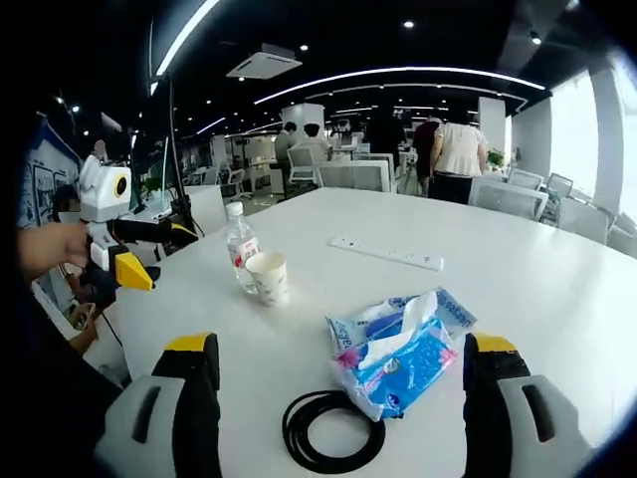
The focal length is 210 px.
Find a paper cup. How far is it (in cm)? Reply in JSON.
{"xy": [257, 264], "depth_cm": 36.2}
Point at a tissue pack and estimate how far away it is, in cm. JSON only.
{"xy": [394, 346], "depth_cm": 17.9}
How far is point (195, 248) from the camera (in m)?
0.599
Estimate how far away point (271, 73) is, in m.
2.900
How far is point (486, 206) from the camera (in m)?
0.834
